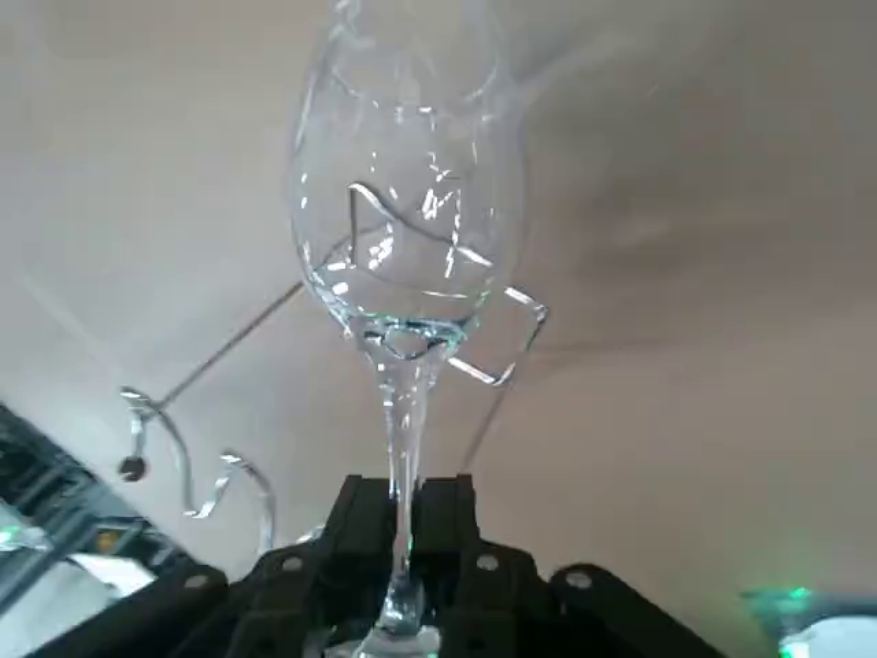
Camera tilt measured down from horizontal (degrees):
42°
